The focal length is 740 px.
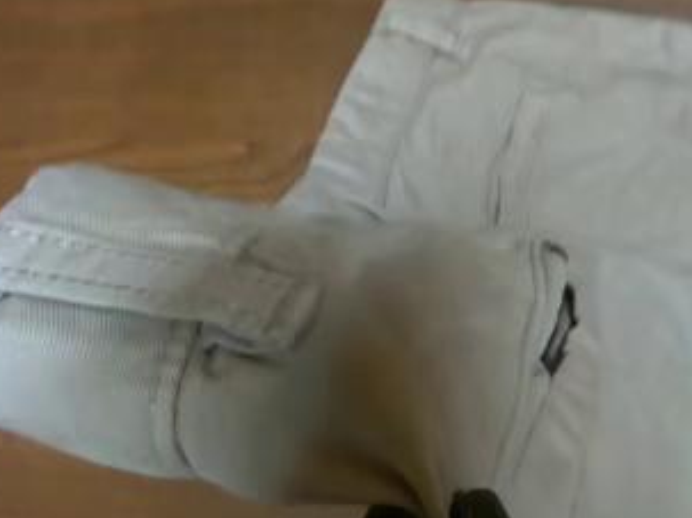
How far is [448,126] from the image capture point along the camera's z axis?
42.6cm

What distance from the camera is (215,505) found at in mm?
456

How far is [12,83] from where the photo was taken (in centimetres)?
50.0

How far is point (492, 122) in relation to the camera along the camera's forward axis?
0.422 meters

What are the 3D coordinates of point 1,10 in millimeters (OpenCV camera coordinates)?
(-218, -160, 505)

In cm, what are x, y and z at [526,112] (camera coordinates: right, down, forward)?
(10.5, -8.5, 41.9)

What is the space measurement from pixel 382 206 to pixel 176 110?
0.149 m

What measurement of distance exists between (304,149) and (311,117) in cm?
2.0

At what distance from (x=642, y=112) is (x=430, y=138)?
0.407ft

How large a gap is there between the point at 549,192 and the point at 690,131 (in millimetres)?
90

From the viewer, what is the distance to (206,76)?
0.475 m

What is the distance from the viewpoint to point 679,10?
41.9cm

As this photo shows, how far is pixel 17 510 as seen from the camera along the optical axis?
480 mm

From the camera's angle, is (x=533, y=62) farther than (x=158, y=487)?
No

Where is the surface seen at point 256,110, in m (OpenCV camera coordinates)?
(-0.053, -0.091, 0.467)

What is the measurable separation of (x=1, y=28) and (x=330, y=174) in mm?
242

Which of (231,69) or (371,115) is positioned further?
(231,69)

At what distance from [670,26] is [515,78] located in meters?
0.097

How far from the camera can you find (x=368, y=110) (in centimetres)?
43.7

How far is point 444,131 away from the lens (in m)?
0.426
